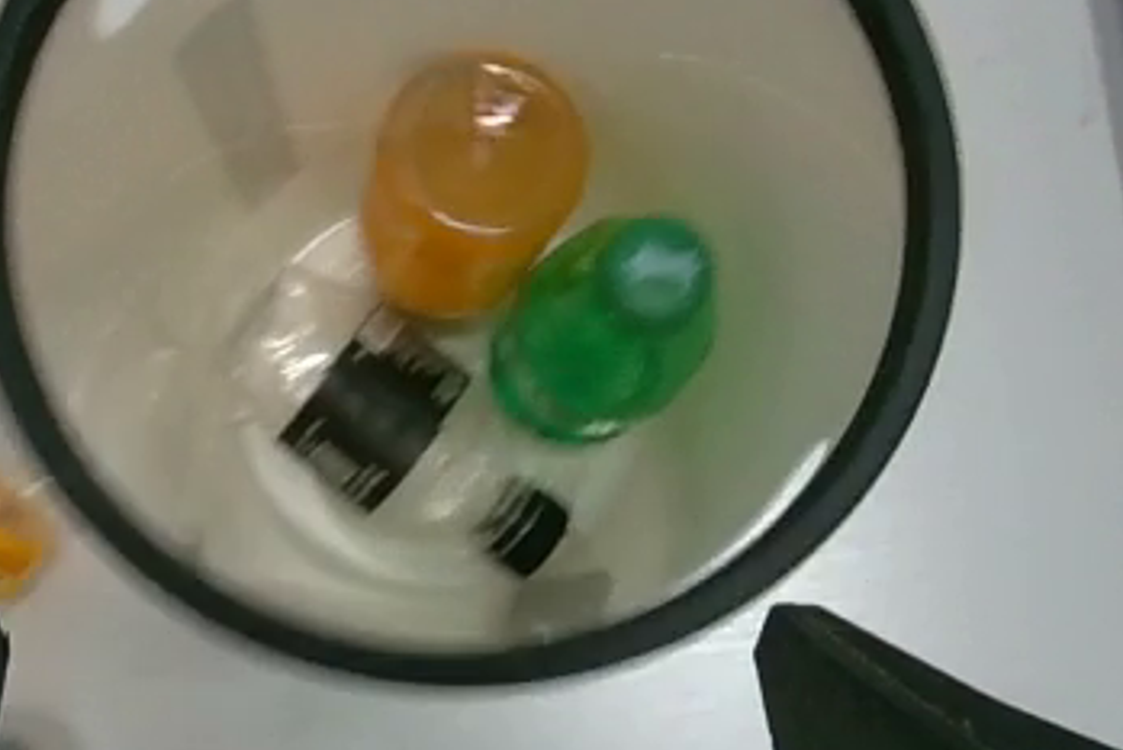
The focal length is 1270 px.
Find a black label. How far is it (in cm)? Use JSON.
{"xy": [378, 416], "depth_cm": 44.5}
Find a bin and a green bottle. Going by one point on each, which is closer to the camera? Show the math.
Bin: pixel (156, 11), depth ~ 28.8 cm
Green bottle: pixel (603, 329), depth ~ 34.4 cm
Comparison: 28.8 < 34.4
Answer: bin
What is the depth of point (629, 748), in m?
0.468
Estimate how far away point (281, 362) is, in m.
0.471
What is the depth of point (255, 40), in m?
0.325
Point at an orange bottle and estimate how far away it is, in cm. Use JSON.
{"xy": [474, 185], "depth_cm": 34.9}
